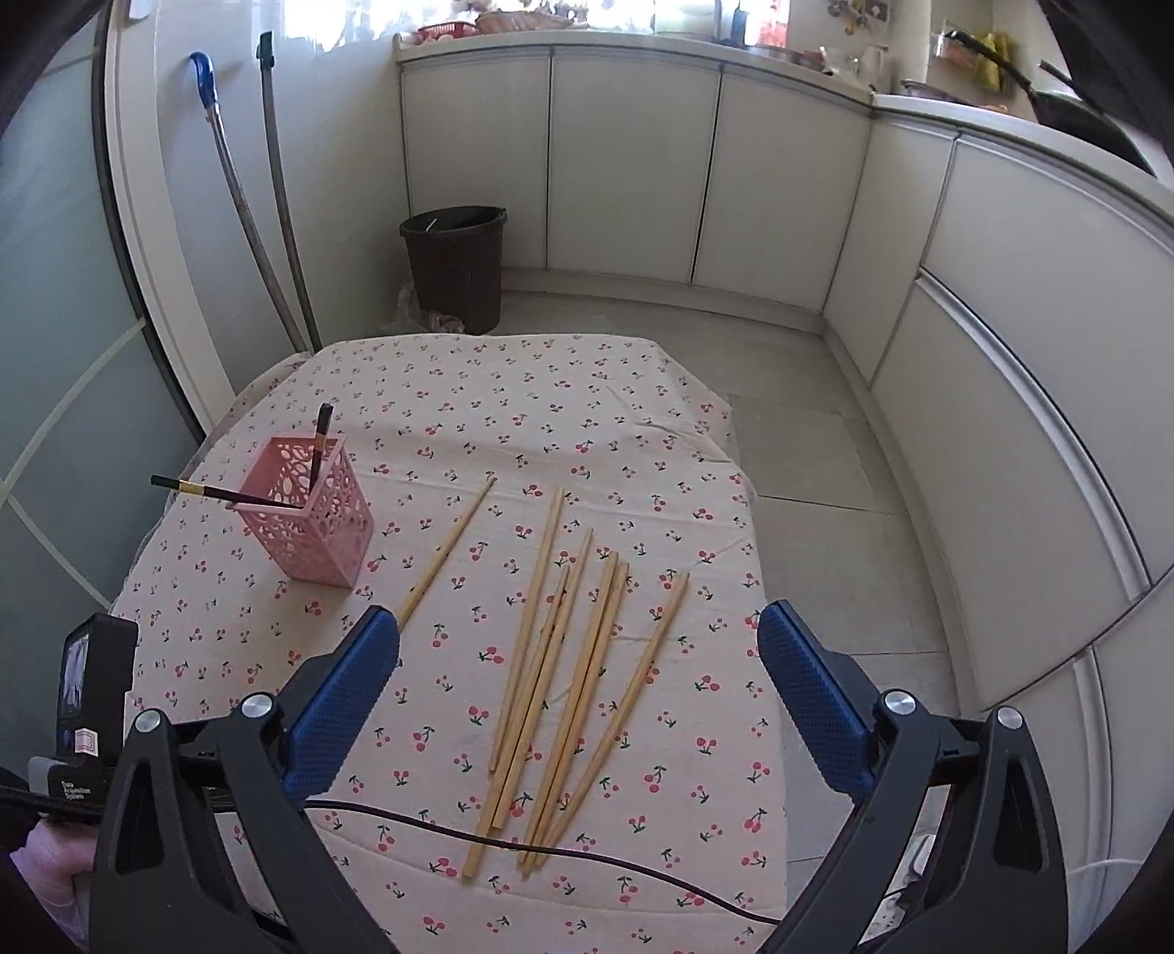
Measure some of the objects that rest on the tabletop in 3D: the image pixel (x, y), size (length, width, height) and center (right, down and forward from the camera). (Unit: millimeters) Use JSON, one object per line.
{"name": "pink plastic basket", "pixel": [326, 540], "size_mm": [91, 80, 89], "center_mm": [-217, 30, 303]}

